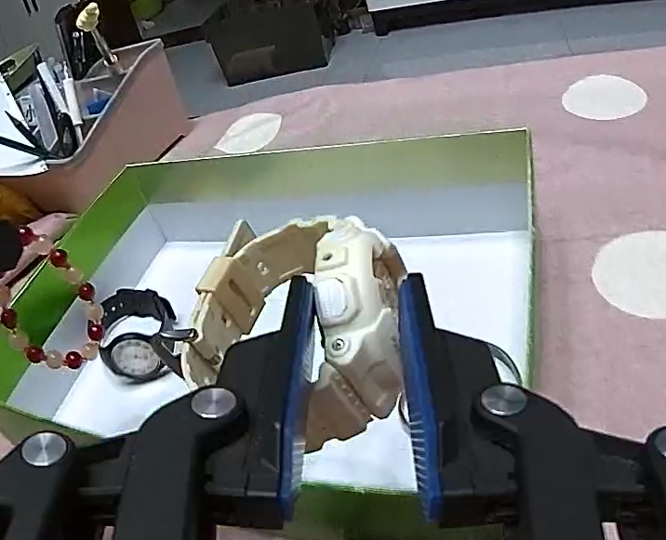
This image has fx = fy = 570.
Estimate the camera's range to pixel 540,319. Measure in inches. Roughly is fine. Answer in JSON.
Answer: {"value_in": 11}
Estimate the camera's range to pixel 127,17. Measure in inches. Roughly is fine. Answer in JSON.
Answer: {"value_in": 101}
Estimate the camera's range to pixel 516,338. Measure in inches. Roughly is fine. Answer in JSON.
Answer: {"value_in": 11}
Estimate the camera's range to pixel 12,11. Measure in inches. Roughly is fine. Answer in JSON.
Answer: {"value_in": 95}
